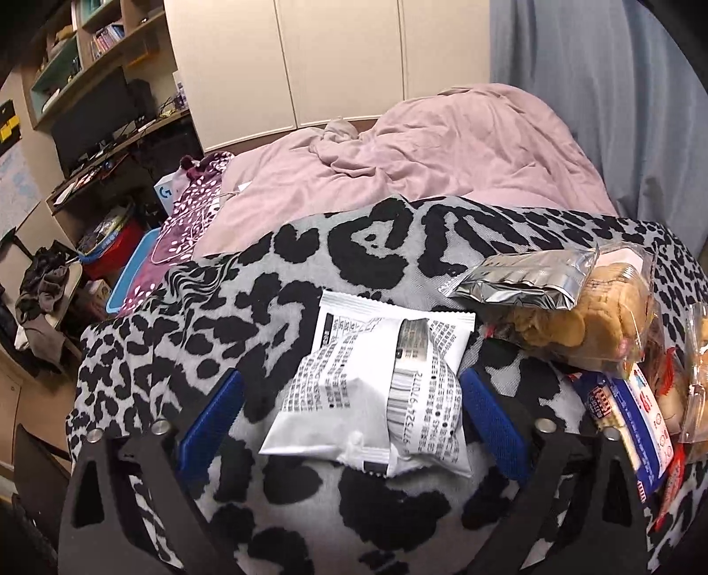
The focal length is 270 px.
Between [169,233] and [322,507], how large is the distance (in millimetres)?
902

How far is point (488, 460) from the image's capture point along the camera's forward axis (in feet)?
0.321

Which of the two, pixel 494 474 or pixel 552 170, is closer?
pixel 494 474

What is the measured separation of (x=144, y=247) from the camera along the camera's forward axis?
39.00 inches

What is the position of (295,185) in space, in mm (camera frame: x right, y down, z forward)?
(-123, -227, 544)

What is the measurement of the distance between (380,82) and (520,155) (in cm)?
64.6

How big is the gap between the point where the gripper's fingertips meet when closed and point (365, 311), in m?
0.033

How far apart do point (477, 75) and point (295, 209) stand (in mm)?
1006

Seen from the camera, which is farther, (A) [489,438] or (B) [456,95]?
(B) [456,95]

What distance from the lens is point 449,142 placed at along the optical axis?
1.983 feet

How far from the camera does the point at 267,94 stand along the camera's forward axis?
0.829 meters

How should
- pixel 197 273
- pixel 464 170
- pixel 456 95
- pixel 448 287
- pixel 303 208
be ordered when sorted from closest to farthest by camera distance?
pixel 448 287
pixel 197 273
pixel 303 208
pixel 464 170
pixel 456 95

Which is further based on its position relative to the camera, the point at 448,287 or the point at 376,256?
the point at 376,256

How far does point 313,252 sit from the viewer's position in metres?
0.190

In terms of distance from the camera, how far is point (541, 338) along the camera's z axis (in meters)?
0.115

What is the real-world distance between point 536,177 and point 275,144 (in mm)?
792

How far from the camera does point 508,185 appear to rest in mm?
455

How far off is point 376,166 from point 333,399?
0.561 m

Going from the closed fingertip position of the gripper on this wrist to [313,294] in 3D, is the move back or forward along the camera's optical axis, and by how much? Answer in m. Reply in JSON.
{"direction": "forward", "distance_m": 0.035}

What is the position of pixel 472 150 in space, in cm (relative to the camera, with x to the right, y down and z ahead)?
(30.7, -36.3, 58.4)

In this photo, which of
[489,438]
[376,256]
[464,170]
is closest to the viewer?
[489,438]

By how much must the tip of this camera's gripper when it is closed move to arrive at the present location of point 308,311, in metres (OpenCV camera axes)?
(-0.026, -0.023, 0.028)

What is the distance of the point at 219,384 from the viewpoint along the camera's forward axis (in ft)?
0.310

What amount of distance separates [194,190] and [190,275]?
819 mm

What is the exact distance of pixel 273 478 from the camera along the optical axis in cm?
10.1

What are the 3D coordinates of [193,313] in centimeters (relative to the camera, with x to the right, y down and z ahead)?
(-11.4, 1.6, 17.0)

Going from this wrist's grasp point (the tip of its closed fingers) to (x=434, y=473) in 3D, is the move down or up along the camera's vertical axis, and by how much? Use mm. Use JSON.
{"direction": "down", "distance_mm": 47}
